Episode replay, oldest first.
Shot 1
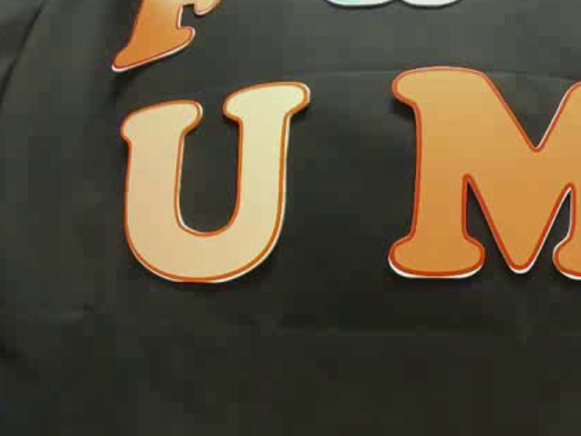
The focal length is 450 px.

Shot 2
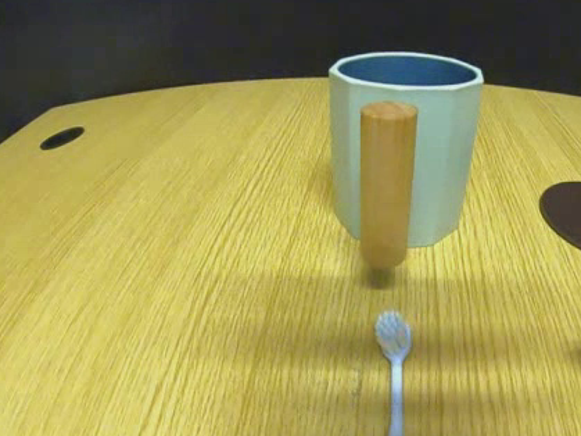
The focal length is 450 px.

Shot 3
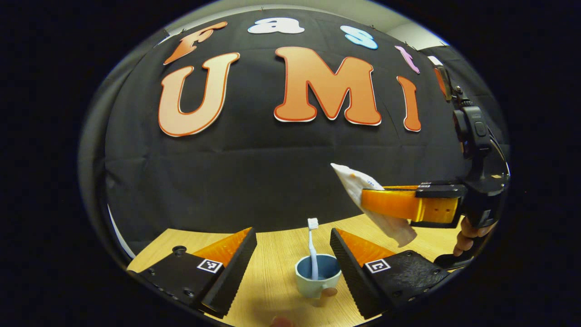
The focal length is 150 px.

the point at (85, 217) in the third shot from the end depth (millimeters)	689
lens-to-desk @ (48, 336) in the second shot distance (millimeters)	218
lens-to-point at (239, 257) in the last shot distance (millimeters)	85
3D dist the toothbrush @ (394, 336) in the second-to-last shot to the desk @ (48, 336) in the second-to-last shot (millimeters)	189
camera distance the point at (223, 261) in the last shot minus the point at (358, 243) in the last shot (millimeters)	-28
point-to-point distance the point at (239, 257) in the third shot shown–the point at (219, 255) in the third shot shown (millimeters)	16
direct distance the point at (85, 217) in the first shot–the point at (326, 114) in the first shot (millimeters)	425
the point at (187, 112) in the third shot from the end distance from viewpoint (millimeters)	670
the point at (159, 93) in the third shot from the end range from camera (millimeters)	695
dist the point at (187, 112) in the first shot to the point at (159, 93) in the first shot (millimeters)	78
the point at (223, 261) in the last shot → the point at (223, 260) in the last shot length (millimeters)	2
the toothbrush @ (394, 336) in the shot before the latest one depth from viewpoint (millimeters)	184
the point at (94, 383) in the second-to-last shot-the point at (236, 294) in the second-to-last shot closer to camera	point at (94, 383) in the second-to-last shot
